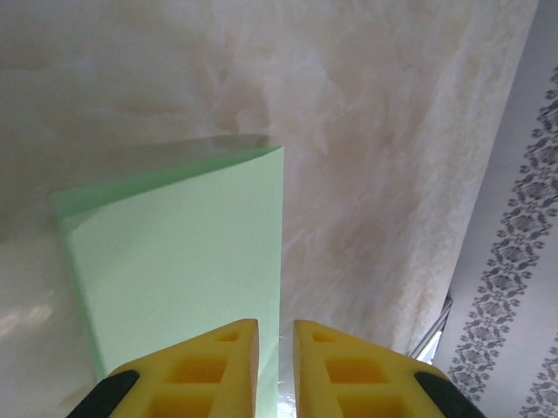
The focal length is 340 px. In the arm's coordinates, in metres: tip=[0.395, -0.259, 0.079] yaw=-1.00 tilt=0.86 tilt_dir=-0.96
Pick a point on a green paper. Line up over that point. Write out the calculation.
Green paper: at (173, 248)
Spot straight below the gripper: (154, 258)
Gap right in the picture ≈ 0.009 m
Gap up in the picture ≈ 0.000 m
Picture right, in the arm's axes = (cos(yaw), sin(yaw)) = (cos(-1.00), sin(-1.00)) = (0.540, -0.841)
Picture up, in the arm's axes = (-sin(yaw), cos(yaw)) = (0.841, 0.540)
Move = gap right * picture right + gap up * picture up = 0.009 * (0.540, -0.841) + 0.000 * (0.841, 0.540) = (0.005, -0.008) m
Goal = tip + move = (0.395, -0.259) + (0.005, -0.008) = (0.400, -0.267) m
Length of the move = sqrt(0.005^2 + (-0.008)^2) = 0.009 m
Already lined up (within 0.02 m)? 0.009 < 0.02, so yes
